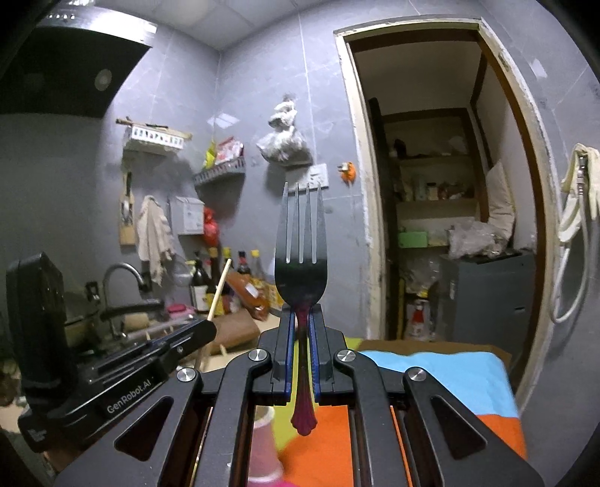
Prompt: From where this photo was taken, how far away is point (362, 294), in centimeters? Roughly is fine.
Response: Depth: 77cm.

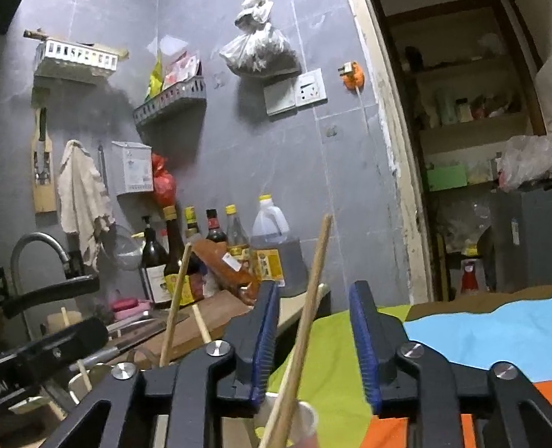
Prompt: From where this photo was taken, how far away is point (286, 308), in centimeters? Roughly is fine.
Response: Depth: 67cm.

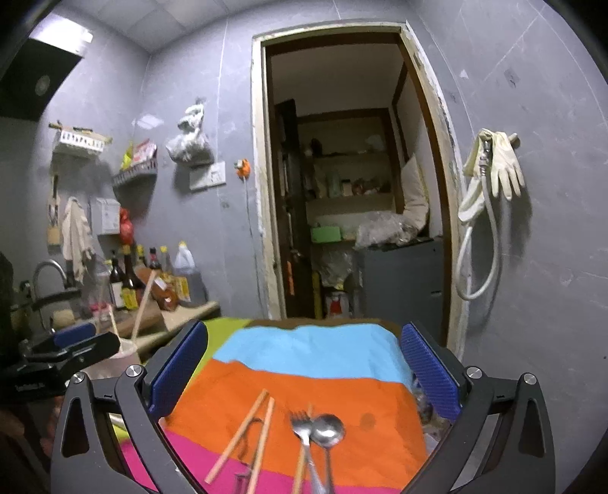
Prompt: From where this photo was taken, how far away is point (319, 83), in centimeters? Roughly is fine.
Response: Depth: 162cm.

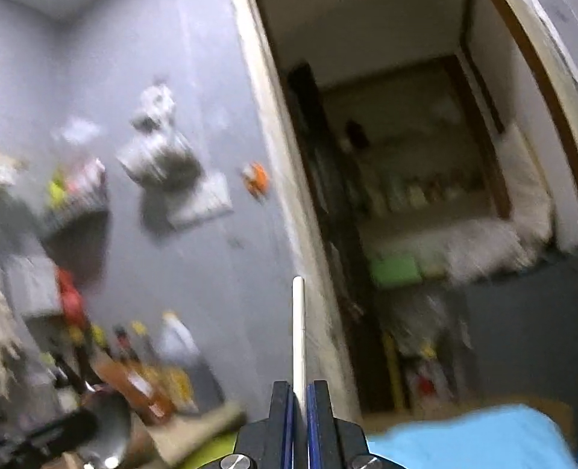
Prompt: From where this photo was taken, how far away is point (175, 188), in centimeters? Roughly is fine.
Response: Depth: 91cm.

